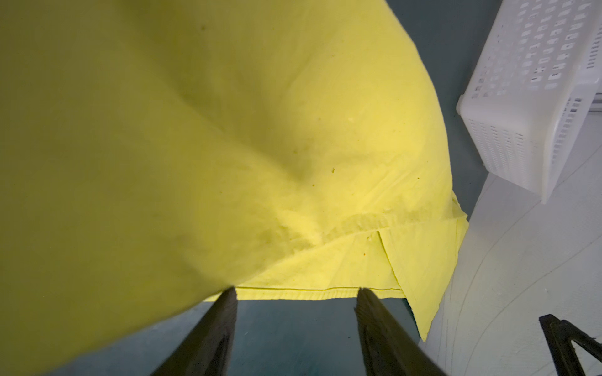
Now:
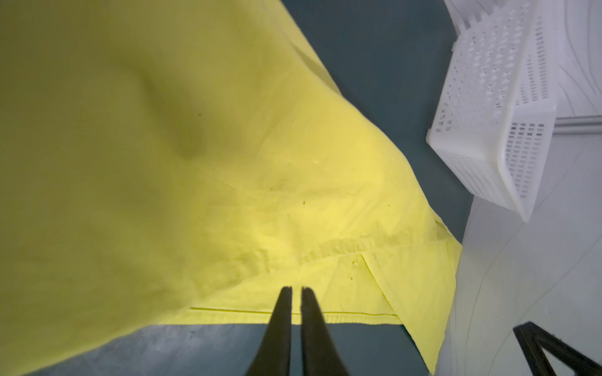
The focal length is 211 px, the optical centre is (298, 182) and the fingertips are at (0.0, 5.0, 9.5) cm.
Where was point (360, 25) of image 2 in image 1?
out of view
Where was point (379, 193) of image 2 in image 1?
[413, 164]
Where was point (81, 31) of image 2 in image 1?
out of view
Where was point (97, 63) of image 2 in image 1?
out of view
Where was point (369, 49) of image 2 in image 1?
out of view
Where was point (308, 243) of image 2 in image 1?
[331, 218]
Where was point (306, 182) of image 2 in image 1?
[337, 144]
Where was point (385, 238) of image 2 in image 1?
[405, 214]
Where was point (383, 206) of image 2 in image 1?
[413, 178]
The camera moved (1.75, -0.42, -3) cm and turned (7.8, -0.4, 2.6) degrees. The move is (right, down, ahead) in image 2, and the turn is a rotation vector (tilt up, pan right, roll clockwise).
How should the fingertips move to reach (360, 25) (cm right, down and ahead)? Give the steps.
In image 1: out of view, so can't triangulate
Depth ≈ 23.1 cm
Right of the camera ≈ 6.8 cm
Down from the camera ≈ -16.1 cm
From the fingertips = (right, down, depth) − fingertips = (6.8, -16.1, 23.1) − (0.0, 5.0, 9.5) = (6.8, -21.1, 13.6) cm
Would closing now pinch that exact spot? no
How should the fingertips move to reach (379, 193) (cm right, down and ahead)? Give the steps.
In image 1: (413, 164)
Lens distortion: small
Corrected for the turn = (413, 164) rotated by (-7.8, 0.4, -2.6) degrees = (414, 188)
Parallax in x = 414 − 379 = 35 px
Pixels from centre = 414 − 298 = 116 px
Depth = (focal length × move right − pixels from centre × move ahead) ÷ parallax = (211 × 1.75 − 116 × (-3)) ÷ 35 = (369.25 − (-348)) ÷ 35 = 717.25 ÷ 35 = 20.5 cm
Right of the camera = (x − centre x) × depth ÷ focal length = (379 − 298) × 20.5 ÷ 211 = 7.9 cm
Down from the camera = (y − centre y) × depth ÷ focal length = (193 − 182) × 20.5 ÷ 211 = 1.1 cm
From the fingertips = (right, down, depth) − fingertips = (7.9, 1.1, 20.5) − (0.0, 5.0, 9.5) = (7.9, -3.9, 11.0) cm
Would closing now pinch that exact spot? no
